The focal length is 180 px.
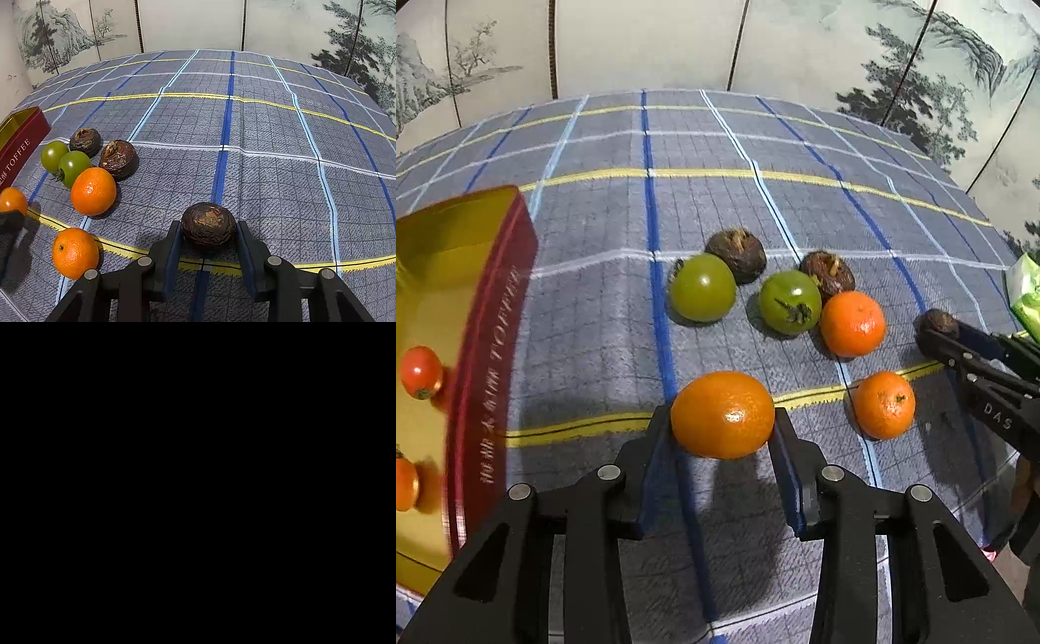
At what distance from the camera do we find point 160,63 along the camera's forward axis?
0.401 m

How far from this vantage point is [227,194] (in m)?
0.142

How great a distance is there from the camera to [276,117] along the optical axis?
0.217 m

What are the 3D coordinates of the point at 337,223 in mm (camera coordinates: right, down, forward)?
(118, 50, 115)

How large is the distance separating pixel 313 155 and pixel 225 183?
0.350 feet

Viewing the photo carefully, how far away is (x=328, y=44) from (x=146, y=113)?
31.92 inches

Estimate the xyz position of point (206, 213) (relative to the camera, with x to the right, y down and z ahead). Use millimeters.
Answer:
(5, 32, 109)

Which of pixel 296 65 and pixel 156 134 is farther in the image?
pixel 296 65

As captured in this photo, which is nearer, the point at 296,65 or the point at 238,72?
the point at 238,72

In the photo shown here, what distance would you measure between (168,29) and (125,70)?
51.2 cm

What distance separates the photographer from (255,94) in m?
0.261

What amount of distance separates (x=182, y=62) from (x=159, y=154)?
0.313 m

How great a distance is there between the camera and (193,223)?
0.105 meters

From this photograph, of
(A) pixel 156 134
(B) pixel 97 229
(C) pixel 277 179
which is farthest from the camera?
(A) pixel 156 134

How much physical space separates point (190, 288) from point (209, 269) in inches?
0.73

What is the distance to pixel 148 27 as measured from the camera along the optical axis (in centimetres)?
70.4

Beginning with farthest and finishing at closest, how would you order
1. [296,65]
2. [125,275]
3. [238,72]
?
[296,65] > [238,72] > [125,275]

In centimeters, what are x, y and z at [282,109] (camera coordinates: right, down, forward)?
(11.7, -7.5, 23.2)

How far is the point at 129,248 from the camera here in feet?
0.377

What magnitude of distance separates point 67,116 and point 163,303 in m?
0.329

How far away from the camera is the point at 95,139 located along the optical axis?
18.2 centimetres

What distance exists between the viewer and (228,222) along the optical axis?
106mm

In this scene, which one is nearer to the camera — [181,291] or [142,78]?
[181,291]
